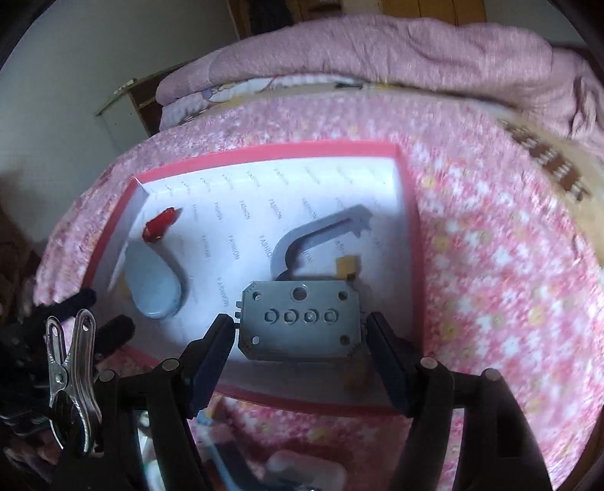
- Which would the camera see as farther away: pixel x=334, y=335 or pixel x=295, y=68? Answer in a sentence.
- It would be pixel x=295, y=68.
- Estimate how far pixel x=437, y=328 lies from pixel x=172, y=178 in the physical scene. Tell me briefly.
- Approximately 27.8 centimeters.
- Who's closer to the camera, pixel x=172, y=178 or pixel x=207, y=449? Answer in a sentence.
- That would be pixel x=207, y=449.
